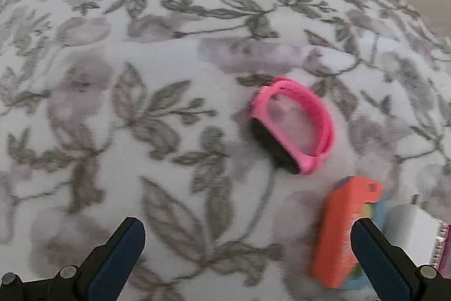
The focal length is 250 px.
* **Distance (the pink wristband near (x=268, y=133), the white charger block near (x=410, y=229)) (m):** 0.114
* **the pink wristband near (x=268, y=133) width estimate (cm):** 6.0
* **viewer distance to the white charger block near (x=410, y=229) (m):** 0.128
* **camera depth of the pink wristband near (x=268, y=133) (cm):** 14.8
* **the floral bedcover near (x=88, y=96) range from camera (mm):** 152
